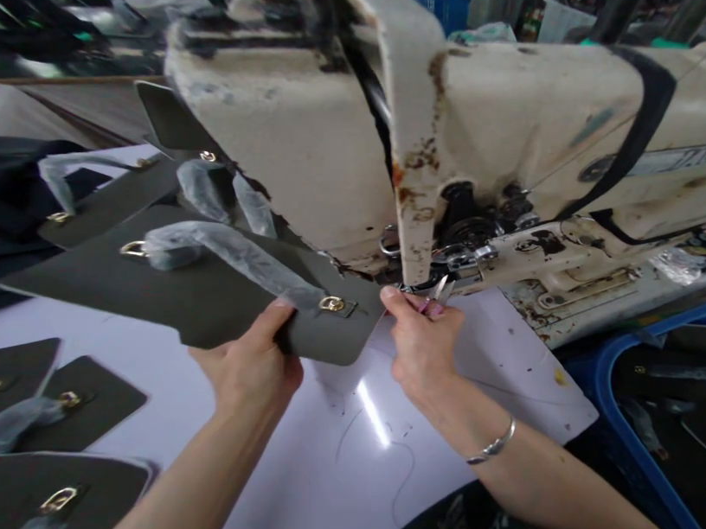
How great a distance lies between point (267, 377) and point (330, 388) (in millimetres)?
169

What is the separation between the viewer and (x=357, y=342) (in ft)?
0.89

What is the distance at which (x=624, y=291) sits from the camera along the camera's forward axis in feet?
1.11

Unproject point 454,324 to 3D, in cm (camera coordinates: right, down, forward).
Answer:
(9.1, 7.6, 24.6)

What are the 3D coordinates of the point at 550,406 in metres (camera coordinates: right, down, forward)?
(0.245, 0.253, 0.297)

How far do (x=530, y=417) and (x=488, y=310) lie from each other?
188 millimetres

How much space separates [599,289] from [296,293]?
450 millimetres

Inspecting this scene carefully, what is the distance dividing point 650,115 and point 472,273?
23.4cm

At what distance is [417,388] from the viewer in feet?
0.74

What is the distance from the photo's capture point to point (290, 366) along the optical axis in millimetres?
283

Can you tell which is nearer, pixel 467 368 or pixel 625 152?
pixel 625 152

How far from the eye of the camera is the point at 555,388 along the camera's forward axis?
30.2 centimetres

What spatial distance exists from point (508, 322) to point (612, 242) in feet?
0.69

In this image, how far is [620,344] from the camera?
0.29m

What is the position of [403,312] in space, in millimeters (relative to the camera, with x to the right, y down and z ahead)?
(43, 58, 250)

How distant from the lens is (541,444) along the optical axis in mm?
194

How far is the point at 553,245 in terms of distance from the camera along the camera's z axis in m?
0.28

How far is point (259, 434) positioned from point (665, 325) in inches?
20.86

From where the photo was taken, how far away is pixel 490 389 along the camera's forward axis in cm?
33.3
